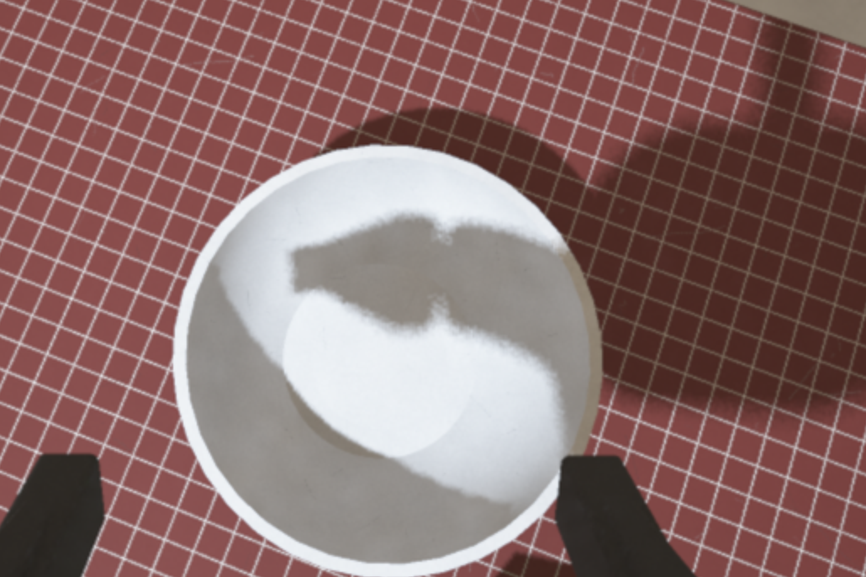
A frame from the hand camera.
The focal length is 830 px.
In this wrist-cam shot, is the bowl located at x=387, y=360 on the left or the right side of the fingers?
Right

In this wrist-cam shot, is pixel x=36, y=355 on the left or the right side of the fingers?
Left

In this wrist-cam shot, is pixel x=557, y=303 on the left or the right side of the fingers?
Right

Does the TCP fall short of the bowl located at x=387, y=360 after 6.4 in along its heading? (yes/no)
No

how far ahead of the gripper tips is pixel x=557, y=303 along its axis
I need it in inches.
3.1 in

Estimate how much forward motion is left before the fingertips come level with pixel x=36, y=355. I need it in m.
0.099 m

